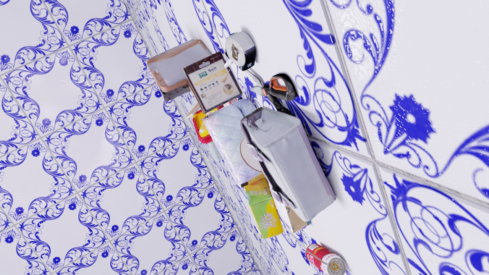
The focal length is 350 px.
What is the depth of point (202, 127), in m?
1.072
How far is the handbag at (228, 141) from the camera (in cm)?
87.8
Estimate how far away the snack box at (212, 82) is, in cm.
92.7
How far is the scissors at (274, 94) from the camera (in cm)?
70.9
